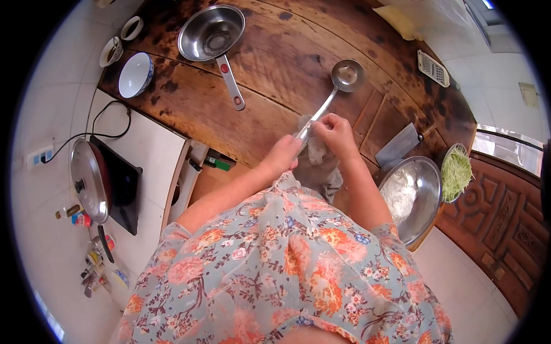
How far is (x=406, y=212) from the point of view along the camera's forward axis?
468 mm

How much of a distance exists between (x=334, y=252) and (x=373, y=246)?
5.0cm

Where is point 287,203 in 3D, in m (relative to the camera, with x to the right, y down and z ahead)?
(0.012, 0.033, 0.185)

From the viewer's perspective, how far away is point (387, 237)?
0.255m

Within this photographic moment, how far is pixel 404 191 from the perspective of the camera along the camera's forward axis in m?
0.440

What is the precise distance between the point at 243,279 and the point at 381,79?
57.4 centimetres

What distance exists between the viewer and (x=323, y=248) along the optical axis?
0.490 feet

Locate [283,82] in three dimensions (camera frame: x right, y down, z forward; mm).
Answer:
(19, -236, 424)

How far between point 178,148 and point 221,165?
591 mm

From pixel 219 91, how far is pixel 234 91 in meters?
0.102

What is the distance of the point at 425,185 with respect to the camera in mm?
440

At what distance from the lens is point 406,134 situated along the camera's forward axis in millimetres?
440

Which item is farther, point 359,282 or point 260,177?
point 260,177

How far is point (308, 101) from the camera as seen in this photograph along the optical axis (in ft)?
1.430

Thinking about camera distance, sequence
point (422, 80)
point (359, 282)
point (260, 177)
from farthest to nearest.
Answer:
point (422, 80) → point (260, 177) → point (359, 282)

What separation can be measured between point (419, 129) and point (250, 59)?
565mm

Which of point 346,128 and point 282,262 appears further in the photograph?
point 346,128

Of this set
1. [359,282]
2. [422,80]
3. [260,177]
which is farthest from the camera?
[422,80]

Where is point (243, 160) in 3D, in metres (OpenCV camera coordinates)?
(-0.088, -0.032, 0.479)

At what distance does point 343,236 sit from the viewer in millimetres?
164

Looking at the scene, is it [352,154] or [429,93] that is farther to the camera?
[429,93]

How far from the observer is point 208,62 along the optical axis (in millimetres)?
408

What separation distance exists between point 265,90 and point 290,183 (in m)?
0.304
